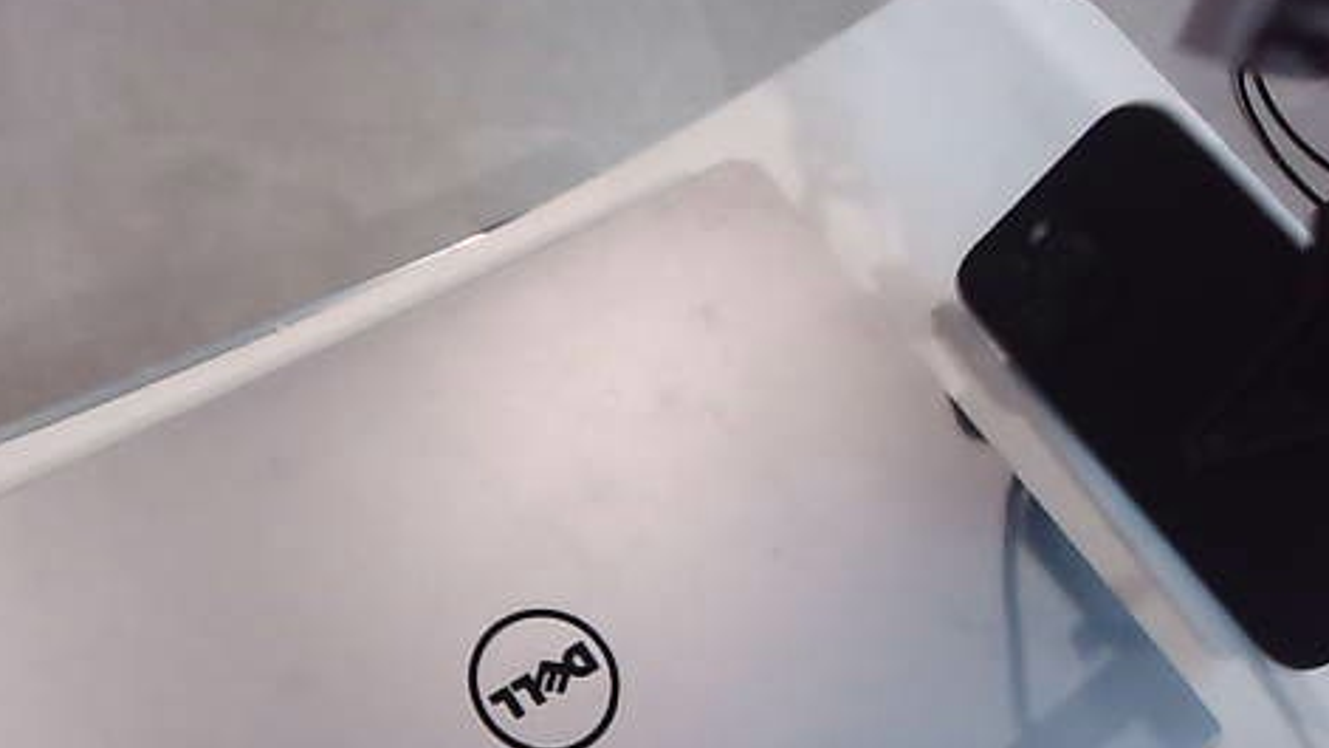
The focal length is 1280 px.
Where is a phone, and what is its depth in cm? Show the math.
Location: (1147, 297)
Endpoints: (1118, 481), (1327, 299)
Apparent size = √((1327 - 1118)² + (481 - 299)²) = 277 px
True size ≈ 8.5 cm
Depth = focal length · true size / apparent size = 1280 · 8.5 / 277 = 39.3 cm
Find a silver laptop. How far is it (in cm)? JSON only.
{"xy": [602, 608], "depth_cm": 34.6}
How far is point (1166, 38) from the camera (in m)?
1.569
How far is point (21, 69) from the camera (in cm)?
124.7
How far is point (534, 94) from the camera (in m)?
1.348
